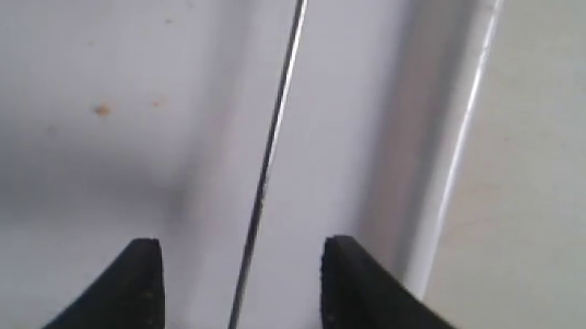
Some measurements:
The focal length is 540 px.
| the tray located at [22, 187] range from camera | 5.6 in |
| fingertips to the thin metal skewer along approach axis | 1.0 in |
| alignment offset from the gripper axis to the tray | 2.3 in left; 0.4 in up |
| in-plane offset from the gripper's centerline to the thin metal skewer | 0.0 in left; 0.9 in down |
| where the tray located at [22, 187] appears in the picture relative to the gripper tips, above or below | above |
